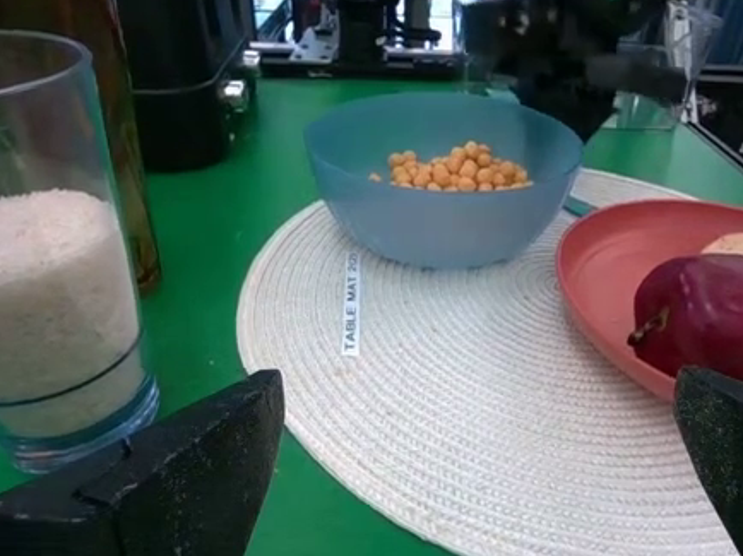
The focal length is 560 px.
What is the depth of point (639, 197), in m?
0.449
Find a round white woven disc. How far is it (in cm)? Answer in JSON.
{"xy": [480, 426], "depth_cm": 24.9}
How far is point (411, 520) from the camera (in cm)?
21.1
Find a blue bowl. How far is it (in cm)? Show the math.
Position in the image: (430, 230)
Opposite edges: (317, 180), (574, 180)
Size in the image = 574 − 317 = 257 px
Actual size ≈ 14.8 cm
Distance from the camera = focal length × actual size ÷ size in the image = 560 × 14.8 ÷ 257 = 32.2 cm
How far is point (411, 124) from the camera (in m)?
0.421
